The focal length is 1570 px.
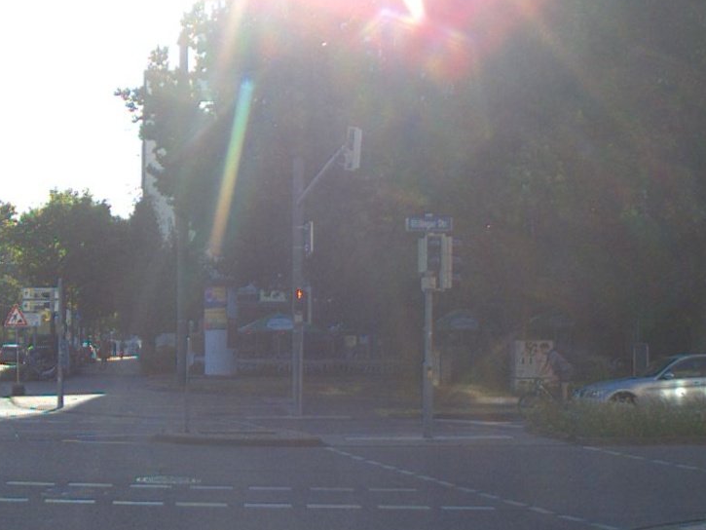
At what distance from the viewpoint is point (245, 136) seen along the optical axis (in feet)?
152

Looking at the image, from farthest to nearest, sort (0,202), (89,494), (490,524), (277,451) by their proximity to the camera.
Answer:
(0,202) → (277,451) → (89,494) → (490,524)

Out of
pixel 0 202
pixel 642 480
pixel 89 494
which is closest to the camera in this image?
pixel 89 494

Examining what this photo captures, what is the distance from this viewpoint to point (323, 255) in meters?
47.1

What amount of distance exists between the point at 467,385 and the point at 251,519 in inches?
1361

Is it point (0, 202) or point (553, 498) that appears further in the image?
point (0, 202)

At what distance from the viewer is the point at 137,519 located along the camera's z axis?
14.4 meters

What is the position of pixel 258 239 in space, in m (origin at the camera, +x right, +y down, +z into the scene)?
(-2.77, -0.74, 46.23)

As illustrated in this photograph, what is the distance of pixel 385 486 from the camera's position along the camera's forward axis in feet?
60.5

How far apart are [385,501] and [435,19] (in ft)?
97.4

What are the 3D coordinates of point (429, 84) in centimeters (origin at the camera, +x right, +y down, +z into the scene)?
(225, -508, 4754)

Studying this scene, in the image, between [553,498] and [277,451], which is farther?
[277,451]

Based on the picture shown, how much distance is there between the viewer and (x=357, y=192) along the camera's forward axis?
45.2m

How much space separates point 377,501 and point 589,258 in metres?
28.5

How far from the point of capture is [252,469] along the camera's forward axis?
20068 millimetres

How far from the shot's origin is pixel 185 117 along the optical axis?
47.8 metres

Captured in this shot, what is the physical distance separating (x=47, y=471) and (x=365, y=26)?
1077 inches

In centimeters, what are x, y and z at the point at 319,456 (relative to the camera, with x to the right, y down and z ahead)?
(-47, 258, 2227)

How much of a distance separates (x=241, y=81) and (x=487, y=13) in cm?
1056

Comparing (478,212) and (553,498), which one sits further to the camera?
(478,212)

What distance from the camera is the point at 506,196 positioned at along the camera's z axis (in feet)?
146

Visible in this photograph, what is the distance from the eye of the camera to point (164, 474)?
19218mm

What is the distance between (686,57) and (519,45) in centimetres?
471
